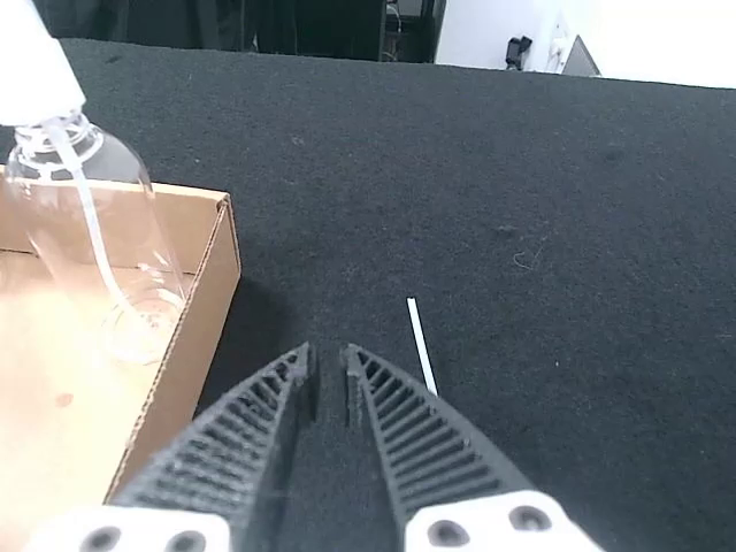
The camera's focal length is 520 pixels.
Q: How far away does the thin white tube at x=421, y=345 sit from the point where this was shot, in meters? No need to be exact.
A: 0.26 m
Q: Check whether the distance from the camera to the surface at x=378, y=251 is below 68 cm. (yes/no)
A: Yes
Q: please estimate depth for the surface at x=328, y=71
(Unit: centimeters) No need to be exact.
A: 42 cm
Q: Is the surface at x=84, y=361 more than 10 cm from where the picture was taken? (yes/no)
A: Yes
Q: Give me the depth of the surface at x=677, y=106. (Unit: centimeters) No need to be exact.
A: 40 cm
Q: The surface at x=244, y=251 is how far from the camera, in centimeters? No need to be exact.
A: 29 cm
